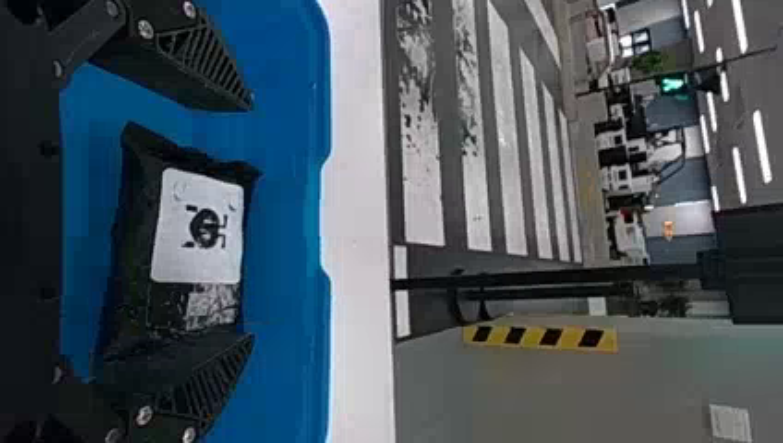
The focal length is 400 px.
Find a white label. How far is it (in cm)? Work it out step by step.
Location: (196, 251)
Edges: (195, 282), (203, 175)
Size in the image = sqrt((203 - 195)^2 + (282 - 175)^2) = 107 px
Real size: about 6.7 cm
Depth = focal length * real size / size in the image = 400 * 6.7 / 107 = 25.0 cm
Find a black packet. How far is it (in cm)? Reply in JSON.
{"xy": [185, 191], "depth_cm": 24.3}
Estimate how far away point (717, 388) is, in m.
1.599
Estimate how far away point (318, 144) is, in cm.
28.7
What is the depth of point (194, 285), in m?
0.246
